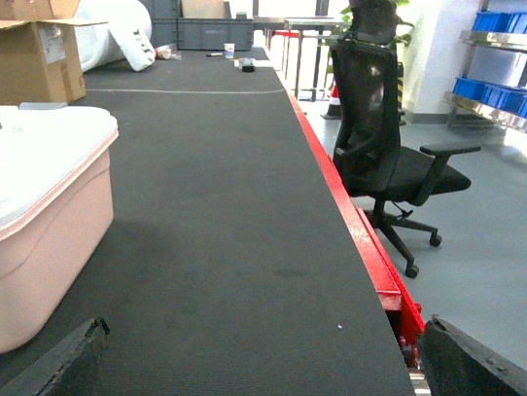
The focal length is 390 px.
Q1. For alignment with the pale pink box, what lateral step should the arm take? Use mm.
A1. left: 176

Q2. how much further forward from the jaw tips to the pale pink box
Use mm. Just the number.
A2. 194

